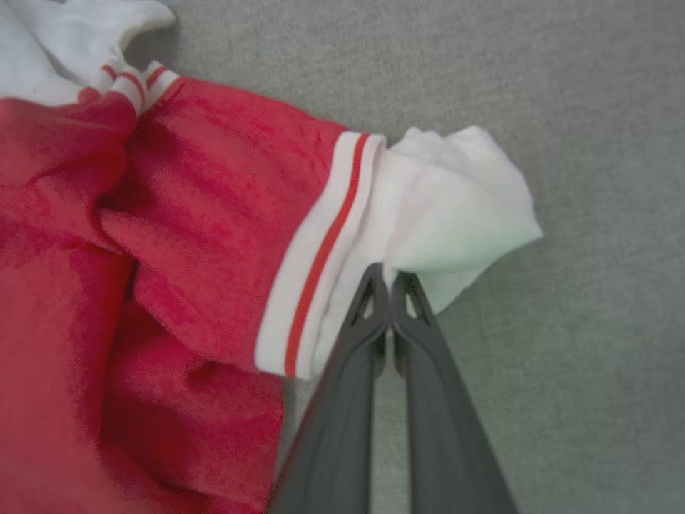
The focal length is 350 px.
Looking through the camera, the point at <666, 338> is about 0.112 m away.
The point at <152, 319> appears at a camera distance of 0.143 m.
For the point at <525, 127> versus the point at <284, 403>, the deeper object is the point at <284, 403>.
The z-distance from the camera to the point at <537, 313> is 0.123 m.
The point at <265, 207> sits 0.126 m from the camera.
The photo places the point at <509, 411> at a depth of 0.127 m.
